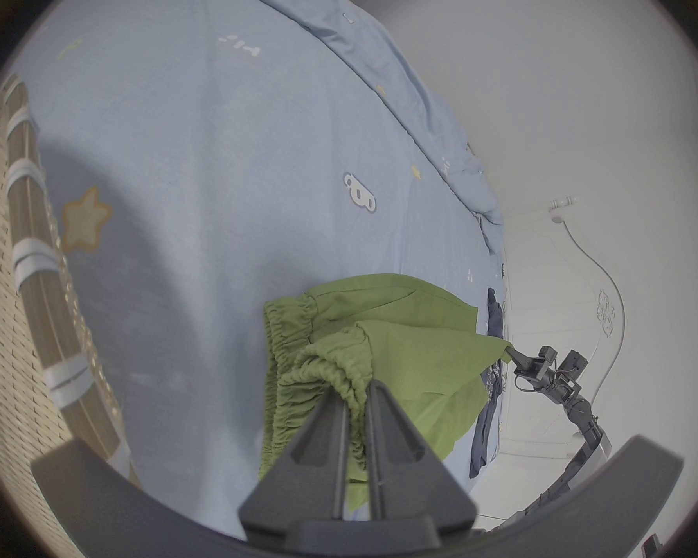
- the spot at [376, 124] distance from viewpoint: 27.2 cm.
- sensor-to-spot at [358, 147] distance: 22.9 cm.
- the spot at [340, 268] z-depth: 18.0 cm.
